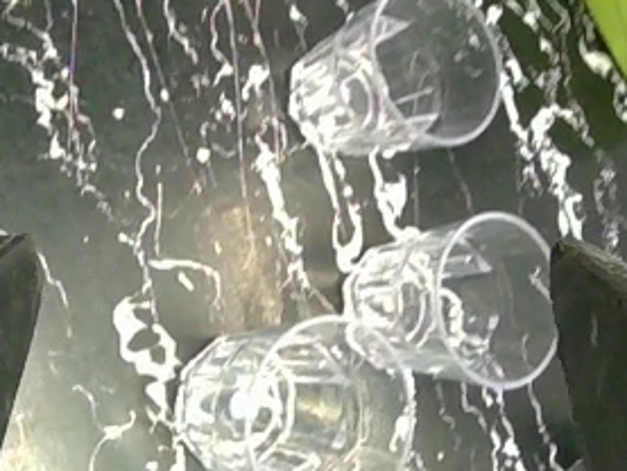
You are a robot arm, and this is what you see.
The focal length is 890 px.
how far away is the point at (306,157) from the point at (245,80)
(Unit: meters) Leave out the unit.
0.054
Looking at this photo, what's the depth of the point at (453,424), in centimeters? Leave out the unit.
52.3
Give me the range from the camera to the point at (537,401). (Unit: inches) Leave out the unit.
22.1
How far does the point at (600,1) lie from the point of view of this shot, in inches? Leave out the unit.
23.8
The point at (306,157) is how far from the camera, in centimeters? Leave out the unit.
48.5
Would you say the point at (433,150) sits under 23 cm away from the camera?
No
